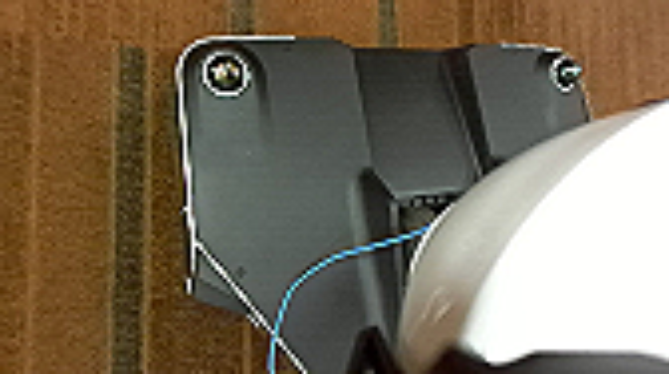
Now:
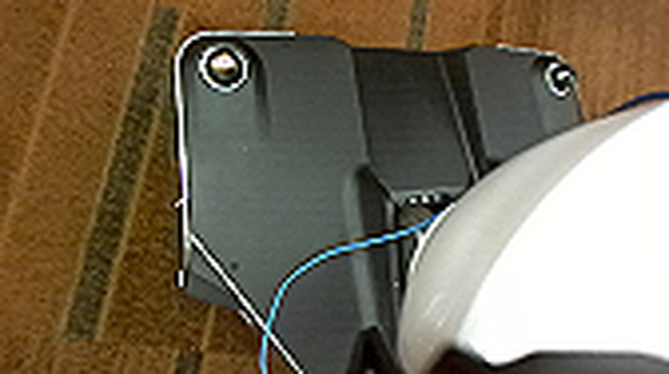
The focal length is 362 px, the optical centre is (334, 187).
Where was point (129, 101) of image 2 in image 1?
[117, 153]
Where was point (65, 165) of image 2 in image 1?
[71, 230]
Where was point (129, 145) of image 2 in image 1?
[128, 196]
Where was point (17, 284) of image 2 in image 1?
[56, 355]
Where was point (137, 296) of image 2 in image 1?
[172, 339]
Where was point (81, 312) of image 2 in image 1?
[123, 366]
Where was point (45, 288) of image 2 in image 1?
[84, 352]
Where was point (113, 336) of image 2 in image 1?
out of view
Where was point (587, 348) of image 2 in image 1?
on the gripper
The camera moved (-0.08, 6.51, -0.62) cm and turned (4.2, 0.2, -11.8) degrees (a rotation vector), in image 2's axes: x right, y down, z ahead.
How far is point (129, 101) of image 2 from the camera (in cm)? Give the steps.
In image 1: (117, 153)
Lens distortion: small
With the camera's turn undone = (117, 153) rotated by (-4.2, -0.2, 11.8) degrees = (126, 136)
Parallax in y = 136 - 101 = 35 px
Pixels from centre = 136 - 187 = -51 px
Depth = (focal length * move down - pixels from centre * move ahead) / parallax = (362 * 6.51 - (-51) * (-0.62)) / 35 = (2356.62 - 31.62) / 35 = 2325 / 35 = 66.4 cm
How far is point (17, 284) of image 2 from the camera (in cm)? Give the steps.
In image 1: (56, 355)
Lens distortion: small
With the camera's turn undone = (56, 355) rotated by (-4.2, -0.2, 11.8) degrees = (13, 325)
Parallax in y = 325 - 284 = 41 px
Pixels from centre = 325 - 187 = 138 px
Depth = (focal length * move down - pixels from centre * move ahead) / parallax = (362 * 6.51 - 138 * (-0.62)) / 41 = (2356.62 - (-85.56)) / 41 = 2442.18 / 41 = 59.6 cm
